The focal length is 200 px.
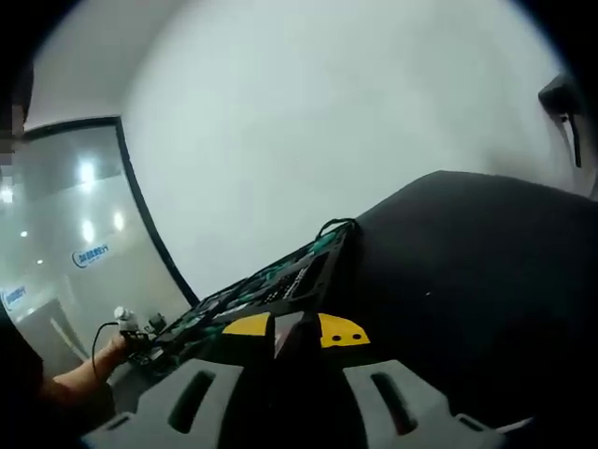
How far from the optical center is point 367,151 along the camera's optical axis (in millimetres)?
493

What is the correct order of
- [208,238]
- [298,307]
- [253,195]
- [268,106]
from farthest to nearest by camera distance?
[208,238] → [253,195] → [268,106] → [298,307]

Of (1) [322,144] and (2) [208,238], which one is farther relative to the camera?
(2) [208,238]

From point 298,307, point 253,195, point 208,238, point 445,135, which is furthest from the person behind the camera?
point 208,238

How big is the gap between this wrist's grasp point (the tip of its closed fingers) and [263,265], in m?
0.63

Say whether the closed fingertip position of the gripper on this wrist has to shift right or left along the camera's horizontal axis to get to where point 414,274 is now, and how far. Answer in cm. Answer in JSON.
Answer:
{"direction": "right", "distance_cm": 8.3}

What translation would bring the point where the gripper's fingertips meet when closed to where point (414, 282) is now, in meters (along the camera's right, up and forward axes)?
(0.078, 0.011, 0.001)

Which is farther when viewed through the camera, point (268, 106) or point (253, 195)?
point (253, 195)

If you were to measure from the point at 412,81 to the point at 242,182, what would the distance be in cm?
64.3

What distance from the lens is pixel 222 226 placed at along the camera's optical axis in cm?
74.9

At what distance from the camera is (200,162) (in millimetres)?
704

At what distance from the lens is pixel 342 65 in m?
0.43

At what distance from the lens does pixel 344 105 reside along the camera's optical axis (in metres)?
0.47

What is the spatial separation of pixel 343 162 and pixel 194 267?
0.86 m

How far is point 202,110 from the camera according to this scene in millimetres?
636

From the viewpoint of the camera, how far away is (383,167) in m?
0.49

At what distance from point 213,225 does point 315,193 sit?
453 millimetres

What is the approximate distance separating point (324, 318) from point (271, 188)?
562 mm

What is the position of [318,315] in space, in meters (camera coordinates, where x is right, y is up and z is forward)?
(0.012, -0.054, 0.109)

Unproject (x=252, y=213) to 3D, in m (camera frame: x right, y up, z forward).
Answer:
(-0.159, 0.038, 0.680)

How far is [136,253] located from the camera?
2.725 ft

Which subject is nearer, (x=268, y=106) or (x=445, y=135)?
(x=445, y=135)

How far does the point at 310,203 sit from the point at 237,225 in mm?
300

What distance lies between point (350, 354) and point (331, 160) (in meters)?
0.53

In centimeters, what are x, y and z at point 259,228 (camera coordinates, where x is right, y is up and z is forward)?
(-13.6, -1.4, 68.8)

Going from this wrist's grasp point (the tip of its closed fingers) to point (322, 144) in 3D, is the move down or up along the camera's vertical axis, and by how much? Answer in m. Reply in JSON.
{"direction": "up", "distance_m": 0.285}

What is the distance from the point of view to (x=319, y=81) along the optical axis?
0.47 m
